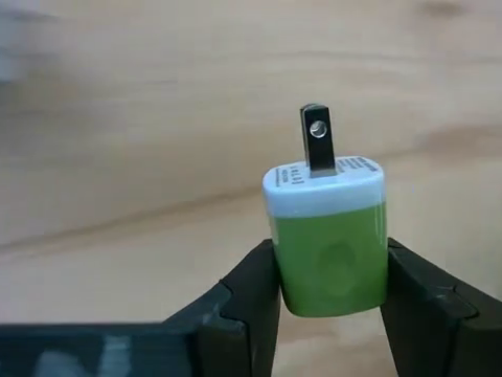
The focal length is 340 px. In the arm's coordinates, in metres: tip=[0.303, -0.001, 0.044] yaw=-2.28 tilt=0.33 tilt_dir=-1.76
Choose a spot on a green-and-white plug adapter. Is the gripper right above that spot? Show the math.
Green-and-white plug adapter: at (328, 240)
Where the gripper would land: (329, 251)
Error right in the image ~ -0.012 m
Error up in the image ~ 0.014 m
Image right, in the arm's axes = (cos(yaw), sin(yaw)) = (cos(-2.28), sin(-2.28)) = (-0.651, -0.759)
Image up, in the arm's axes = (-sin(yaw), cos(yaw)) = (0.759, -0.651)
Move = error right * image right + error up * image up = -0.012 * (-0.651, -0.759) + 0.014 * (0.759, -0.651) = (0.018, 0.000) m
Goal = tip + move = (0.303, -0.001) + (0.018, 0.000) = (0.321, -0.001) m
Distance to move = sqrt(0.018**2 + 0.000**2) = 0.018 m
Lined up (within 0.02 m)? 0.018 < 0.02, so yes
